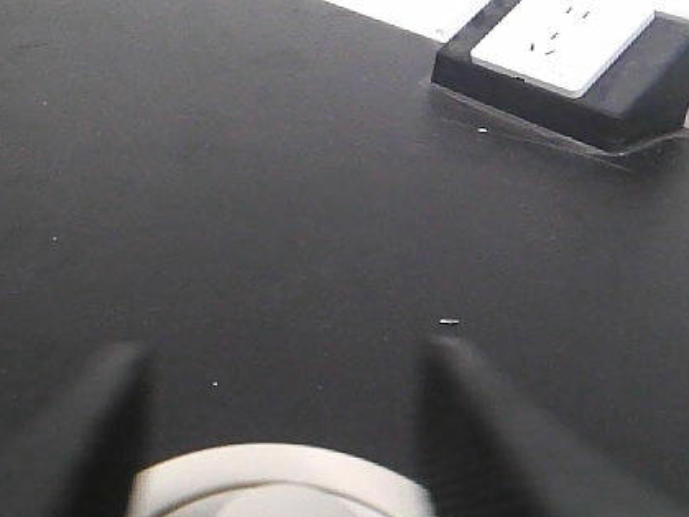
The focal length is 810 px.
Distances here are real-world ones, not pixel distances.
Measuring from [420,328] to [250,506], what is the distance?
214mm

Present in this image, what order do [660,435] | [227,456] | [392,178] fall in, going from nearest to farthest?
[227,456], [660,435], [392,178]

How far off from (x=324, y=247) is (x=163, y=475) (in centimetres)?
22.9

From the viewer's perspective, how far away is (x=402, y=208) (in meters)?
0.411

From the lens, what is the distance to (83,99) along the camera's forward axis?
49.2 centimetres

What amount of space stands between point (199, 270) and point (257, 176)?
0.096 m

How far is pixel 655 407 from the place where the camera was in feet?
0.991

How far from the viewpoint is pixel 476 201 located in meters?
0.426

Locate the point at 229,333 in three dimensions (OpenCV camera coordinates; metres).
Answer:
(-0.044, 0.028, 0.309)

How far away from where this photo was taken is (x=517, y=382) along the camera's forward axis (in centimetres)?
30.4

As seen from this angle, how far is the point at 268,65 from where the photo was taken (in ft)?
1.908

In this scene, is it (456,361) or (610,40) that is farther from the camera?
(610,40)

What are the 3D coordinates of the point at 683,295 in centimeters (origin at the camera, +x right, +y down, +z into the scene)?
(14.5, 1.5, 36.8)

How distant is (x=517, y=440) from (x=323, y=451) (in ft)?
0.227

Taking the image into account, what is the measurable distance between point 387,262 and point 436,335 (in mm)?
53

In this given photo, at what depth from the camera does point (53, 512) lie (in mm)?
77

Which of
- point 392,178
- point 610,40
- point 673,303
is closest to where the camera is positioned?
point 673,303

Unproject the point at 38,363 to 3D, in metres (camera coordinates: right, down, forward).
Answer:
(-0.107, 0.037, 0.283)

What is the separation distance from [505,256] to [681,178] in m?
0.153

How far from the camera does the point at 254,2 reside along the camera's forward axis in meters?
0.726

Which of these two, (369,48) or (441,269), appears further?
(369,48)

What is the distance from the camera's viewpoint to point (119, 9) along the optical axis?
0.675 meters
